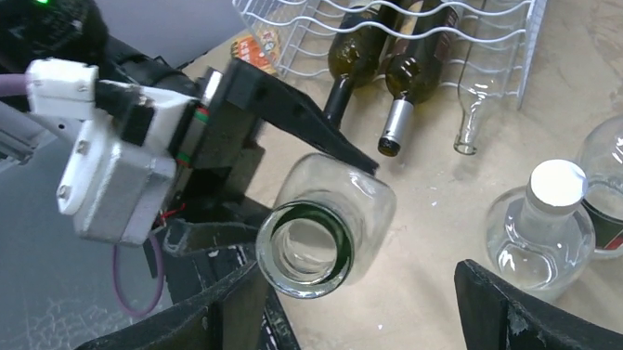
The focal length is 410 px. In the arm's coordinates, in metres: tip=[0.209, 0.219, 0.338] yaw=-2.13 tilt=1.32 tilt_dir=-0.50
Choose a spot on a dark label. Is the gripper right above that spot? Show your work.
Dark label: pixel (616, 229)
Spot straight below the gripper: (360, 266)
Gap right in the picture ≈ 0.174 m
Gap up in the picture ≈ 0.093 m
Picture right, in the arm's axes = (cos(yaw), sin(yaw)) = (cos(-2.13), sin(-2.13)) = (-0.531, -0.848)
Picture up, in the arm's axes = (-sin(yaw), cos(yaw)) = (0.848, -0.531)
Move = gap right · picture right + gap up · picture up = 0.174 · (-0.531, -0.848) + 0.093 · (0.848, -0.531) = (-0.014, -0.197) m
New position = tip + move = (0.209, 0.219) + (-0.014, -0.197) = (0.195, 0.022) m
Length of the move = √((-0.014)² + (-0.197)²) = 0.197 m
Lined up (within 0.02 m)? 0.197 ≥ 0.02, so no
